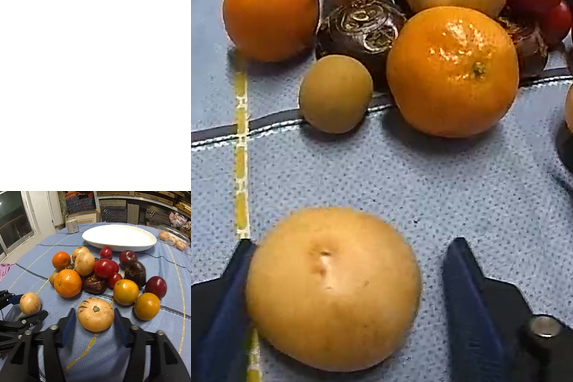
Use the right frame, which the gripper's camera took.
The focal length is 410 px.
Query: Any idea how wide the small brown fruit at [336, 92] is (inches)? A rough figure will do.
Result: Best guess: 1 inch.
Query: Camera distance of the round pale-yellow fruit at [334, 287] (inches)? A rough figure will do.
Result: Close to 3 inches.
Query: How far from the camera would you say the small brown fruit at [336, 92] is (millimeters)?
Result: The small brown fruit at [336, 92] sits about 142 millimeters away.
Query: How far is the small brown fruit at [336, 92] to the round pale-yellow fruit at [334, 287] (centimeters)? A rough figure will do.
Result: Roughly 7 centimeters in a straight line.
